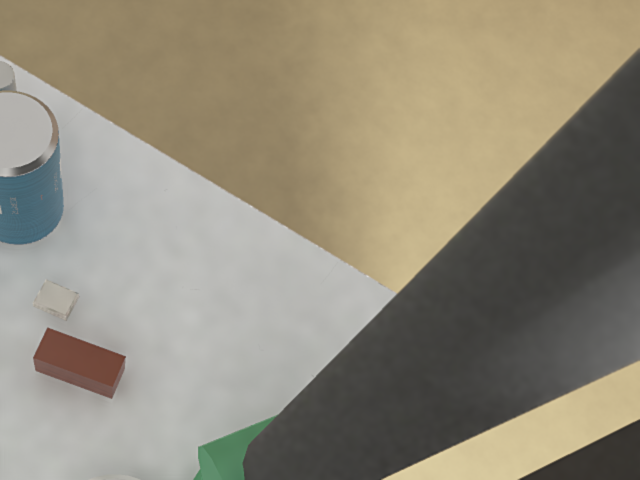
<question>how long is the block located at (79, 363) actually, not in the image
I need it in mm. Just the number.</question>
<answer>61</answer>
